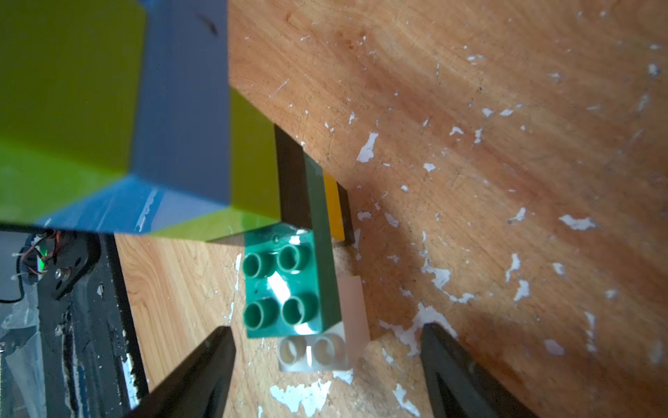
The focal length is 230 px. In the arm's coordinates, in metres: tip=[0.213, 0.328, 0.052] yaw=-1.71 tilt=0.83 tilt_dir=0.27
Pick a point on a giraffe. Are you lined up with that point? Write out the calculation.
Giraffe: pixel (286, 286)
Where the gripper would land, going straight down: (328, 337)
Offset right in the picture: about -0.006 m
Offset up in the picture: about 0.019 m
Picture right, in the arm's axes = (cos(yaw), sin(yaw)) = (cos(-1.71), sin(-1.71)) = (-0.139, -0.990)
Picture up, in the arm's axes = (-sin(yaw), cos(yaw)) = (0.990, -0.139)
Move = offset right * picture right + offset up * picture up = -0.006 * (-0.139, -0.990) + 0.019 * (0.990, -0.139) = (0.020, 0.003) m
Goal = tip + move = (0.213, 0.328) + (0.020, 0.003) = (0.233, 0.331) m
Distance to move = sqrt(0.020^2 + 0.003^2) = 0.02022 m
Lined up (within 0.02 m)? 0.02022 >= 0.02, so no
